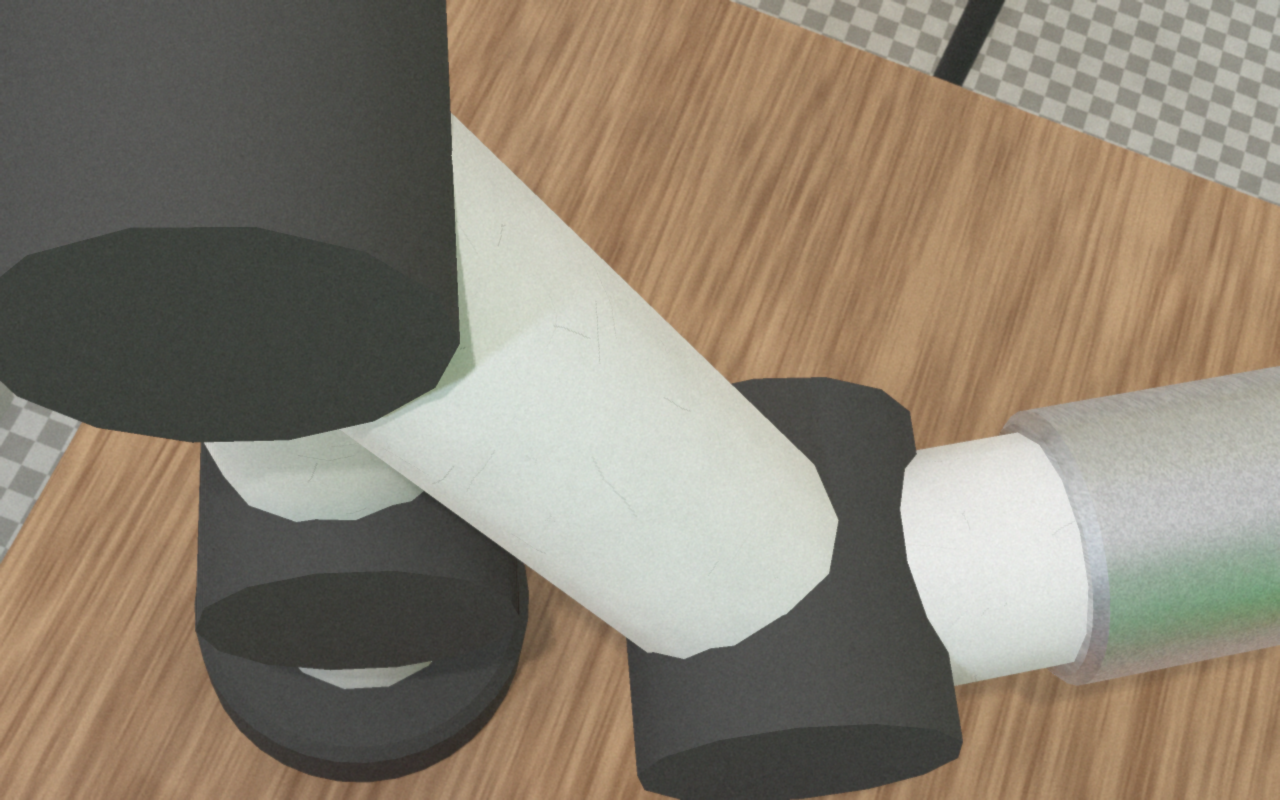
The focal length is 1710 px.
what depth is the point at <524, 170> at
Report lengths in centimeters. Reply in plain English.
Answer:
From where the picture was taken, the point at <524, 170> is about 65.8 centimetres away.
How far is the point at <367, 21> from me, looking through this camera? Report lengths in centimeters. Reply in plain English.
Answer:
Looking through the camera, the point at <367, 21> is about 28.3 centimetres away.
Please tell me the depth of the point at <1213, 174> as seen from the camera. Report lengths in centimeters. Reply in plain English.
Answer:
Seen from the camera, the point at <1213, 174> lies at a depth of 175.0 centimetres.
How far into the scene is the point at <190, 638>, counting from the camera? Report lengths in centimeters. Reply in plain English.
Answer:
The point at <190, 638> lies at roughly 56.4 centimetres from the camera.
